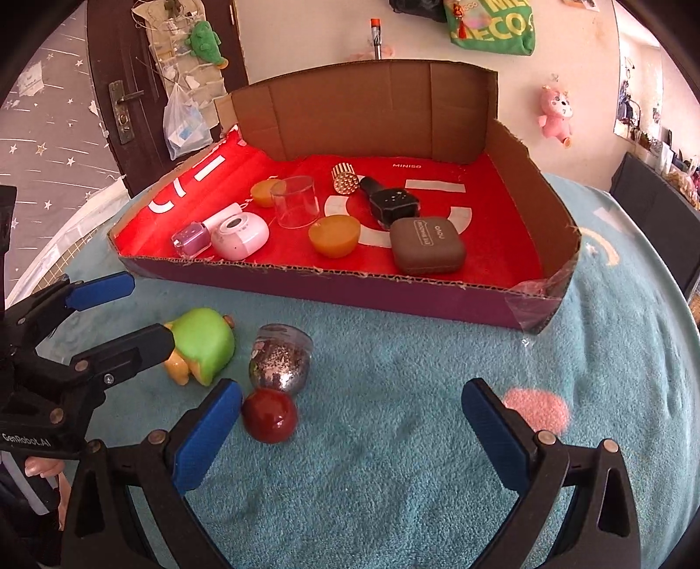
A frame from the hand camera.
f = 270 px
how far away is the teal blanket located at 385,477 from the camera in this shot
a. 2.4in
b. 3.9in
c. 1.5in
b.

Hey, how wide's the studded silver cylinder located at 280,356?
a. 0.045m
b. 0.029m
b.

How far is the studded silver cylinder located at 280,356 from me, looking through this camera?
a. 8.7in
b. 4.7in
b.

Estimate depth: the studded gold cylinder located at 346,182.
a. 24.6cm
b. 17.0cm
a.

